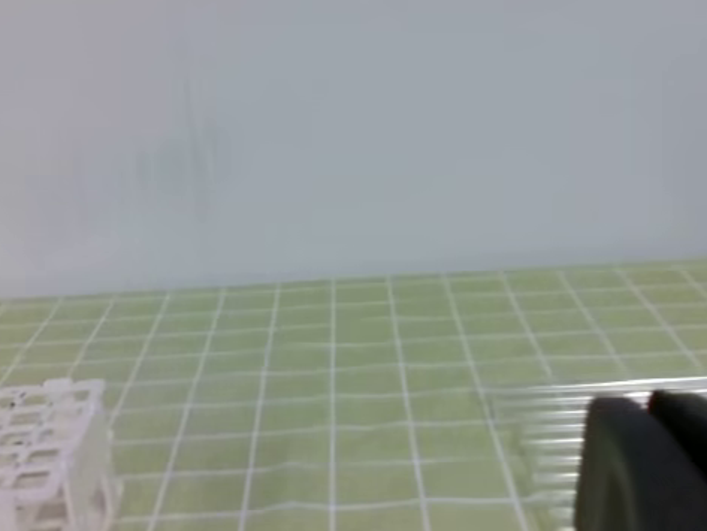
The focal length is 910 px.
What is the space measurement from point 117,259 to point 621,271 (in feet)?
1.400

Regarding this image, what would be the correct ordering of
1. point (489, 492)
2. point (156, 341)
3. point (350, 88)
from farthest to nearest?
point (350, 88) → point (156, 341) → point (489, 492)

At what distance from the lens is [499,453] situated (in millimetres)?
512

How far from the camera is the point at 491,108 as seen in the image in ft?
2.442

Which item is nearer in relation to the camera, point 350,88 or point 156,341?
point 156,341

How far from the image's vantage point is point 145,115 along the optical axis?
73.9 centimetres

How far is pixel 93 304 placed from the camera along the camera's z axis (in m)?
0.760

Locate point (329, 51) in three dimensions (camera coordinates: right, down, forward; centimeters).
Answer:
(-1.9, -17.0, 72.4)

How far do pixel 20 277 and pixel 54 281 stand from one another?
30 mm

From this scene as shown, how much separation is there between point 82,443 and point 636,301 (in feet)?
1.492

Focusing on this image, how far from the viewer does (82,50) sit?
2.356 feet

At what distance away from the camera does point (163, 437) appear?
0.544 meters

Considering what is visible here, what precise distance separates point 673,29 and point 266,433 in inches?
17.68

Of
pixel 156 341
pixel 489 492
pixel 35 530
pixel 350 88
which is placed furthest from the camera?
pixel 350 88

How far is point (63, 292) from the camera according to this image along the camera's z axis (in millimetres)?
790

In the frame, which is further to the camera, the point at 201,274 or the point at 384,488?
the point at 201,274

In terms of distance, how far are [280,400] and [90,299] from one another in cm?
26.6

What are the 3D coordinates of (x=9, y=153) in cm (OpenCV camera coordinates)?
(-28.7, -9.4, 74.7)

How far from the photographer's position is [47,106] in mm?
734

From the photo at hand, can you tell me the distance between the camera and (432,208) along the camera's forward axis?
77.2cm

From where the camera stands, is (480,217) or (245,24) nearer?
(245,24)

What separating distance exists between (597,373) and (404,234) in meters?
0.233

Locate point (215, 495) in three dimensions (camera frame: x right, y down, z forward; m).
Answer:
(-0.074, 0.124, 0.484)
